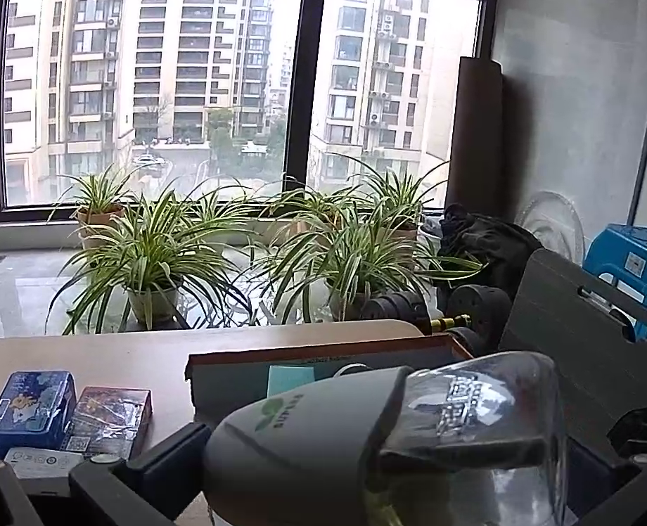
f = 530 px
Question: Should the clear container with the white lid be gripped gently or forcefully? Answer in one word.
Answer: Gently

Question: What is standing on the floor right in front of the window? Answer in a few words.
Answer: Potted green plants

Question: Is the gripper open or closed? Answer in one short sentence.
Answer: The gripper is open, with its jaws apart around a container.

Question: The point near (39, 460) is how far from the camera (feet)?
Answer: 1.0 ft

